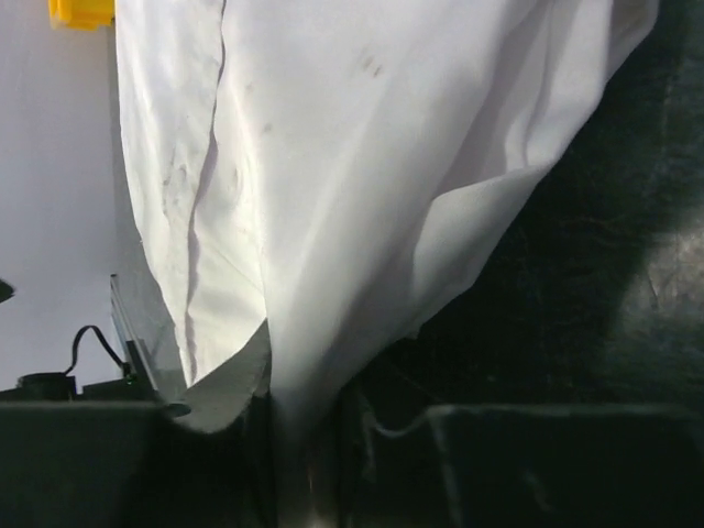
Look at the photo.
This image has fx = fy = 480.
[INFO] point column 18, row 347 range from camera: 72.8 cm.
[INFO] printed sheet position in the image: Printed sheet not visible.
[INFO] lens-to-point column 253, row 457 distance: 6.5 cm.
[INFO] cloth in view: Yes.
